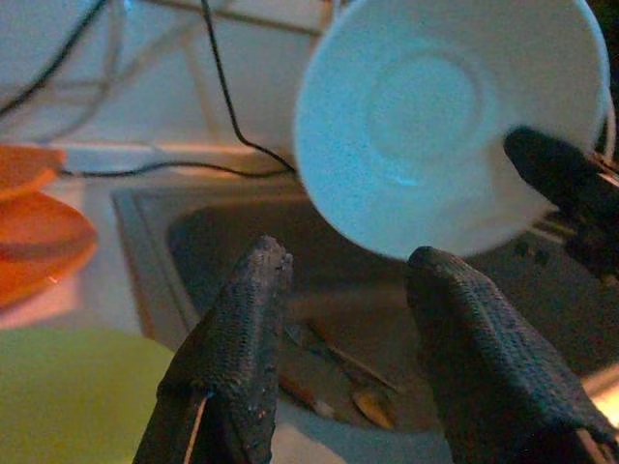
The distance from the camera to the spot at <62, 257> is 27.8 centimeters.
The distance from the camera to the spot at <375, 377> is 48.6 centimeters.
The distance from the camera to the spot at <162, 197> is 43.1 centimeters.
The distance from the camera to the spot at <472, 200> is 25.7 centimeters.
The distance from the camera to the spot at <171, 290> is 27.1 centimeters.
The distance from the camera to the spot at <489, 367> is 6.2 centimeters.
